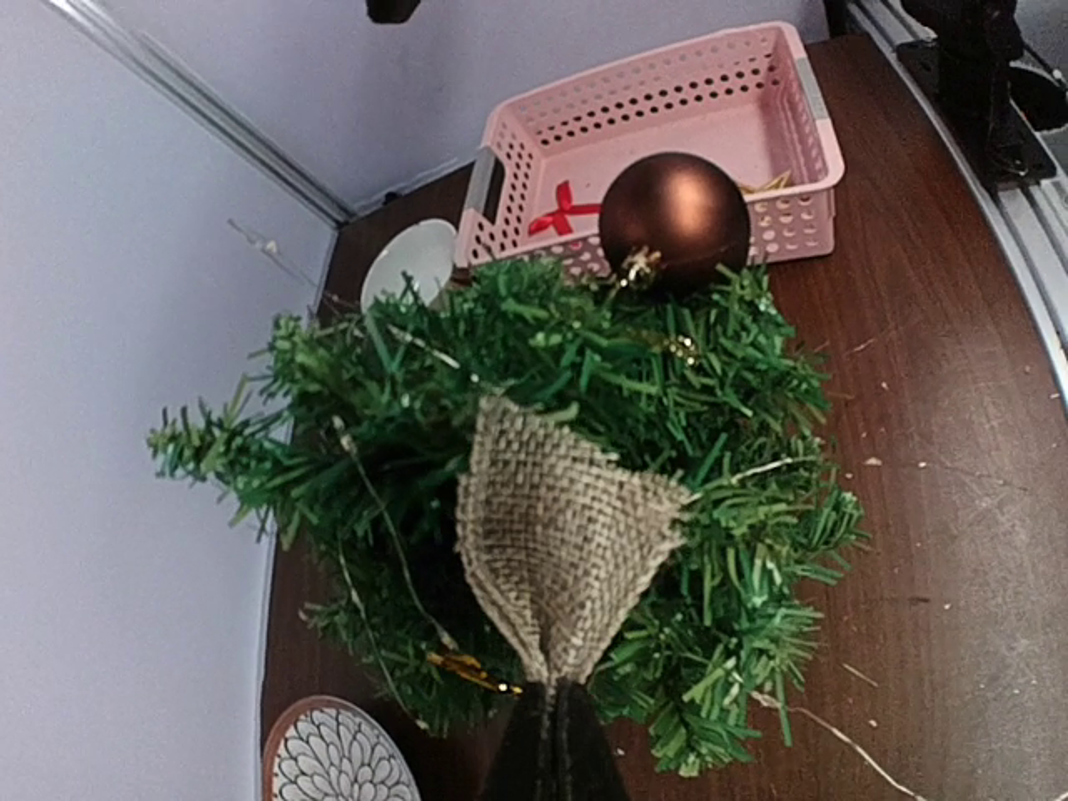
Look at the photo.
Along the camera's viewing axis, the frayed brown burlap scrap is 3.6 inches out.
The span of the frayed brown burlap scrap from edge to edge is 1.4 inches.
